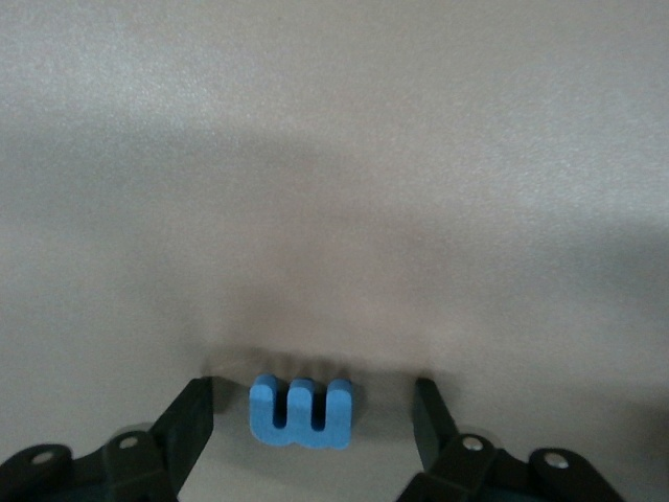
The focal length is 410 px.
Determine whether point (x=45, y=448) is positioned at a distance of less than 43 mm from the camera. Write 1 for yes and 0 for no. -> 0
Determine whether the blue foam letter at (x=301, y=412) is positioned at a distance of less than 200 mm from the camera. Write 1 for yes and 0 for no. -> 1
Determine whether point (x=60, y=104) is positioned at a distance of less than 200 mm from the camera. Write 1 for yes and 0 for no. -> 1
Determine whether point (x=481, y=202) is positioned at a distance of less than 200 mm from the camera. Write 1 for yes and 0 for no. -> 1
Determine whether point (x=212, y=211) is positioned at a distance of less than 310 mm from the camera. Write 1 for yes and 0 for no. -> 1
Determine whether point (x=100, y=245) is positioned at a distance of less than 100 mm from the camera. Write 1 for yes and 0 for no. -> 0
